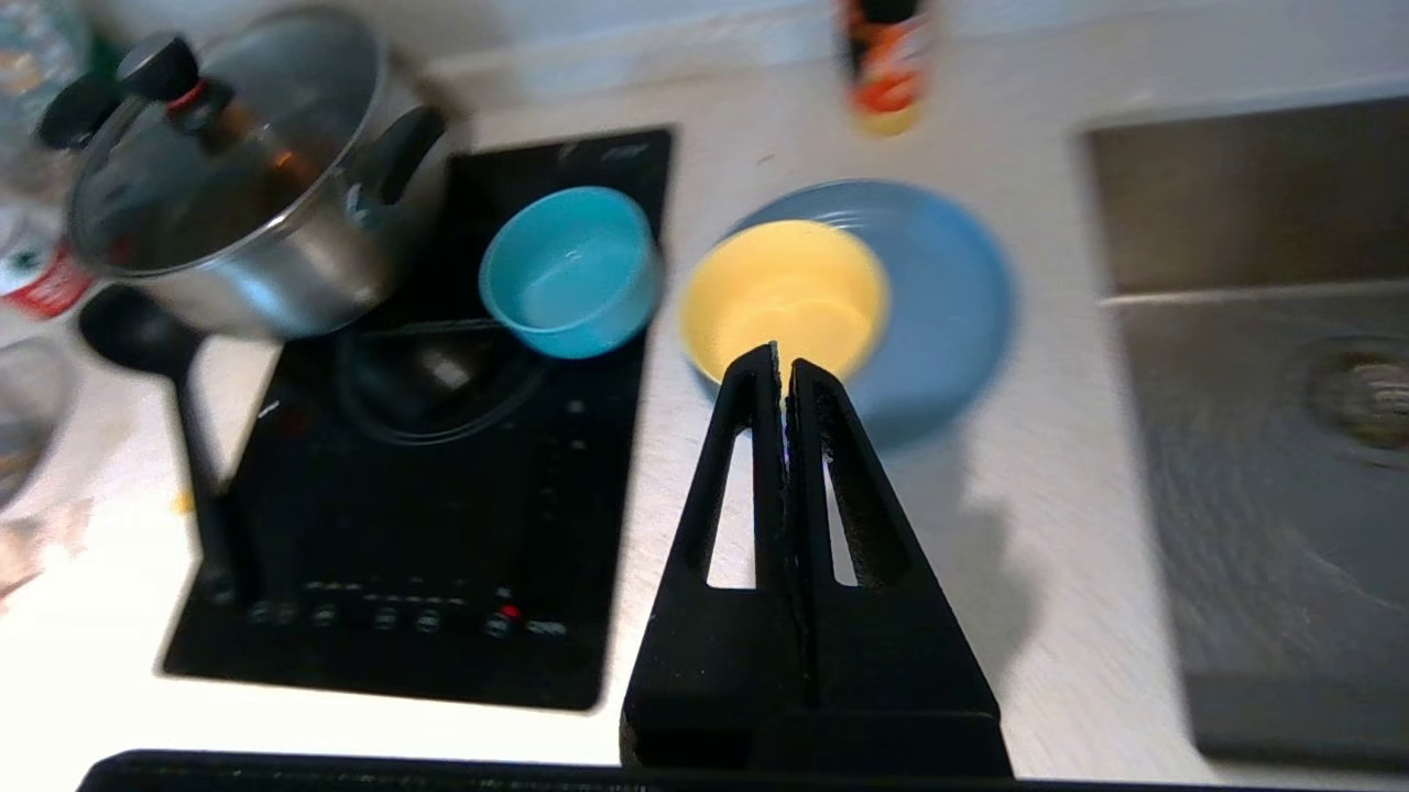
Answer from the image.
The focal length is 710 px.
Question: Jaw opening for the teal bowl seen at (569, 271), in cm? Roughly is fine. Digits only.
Answer: 12

Question: What is the distance between the camera and the black hob, in cm? Roughly is fine. Digits only.
Answer: 46

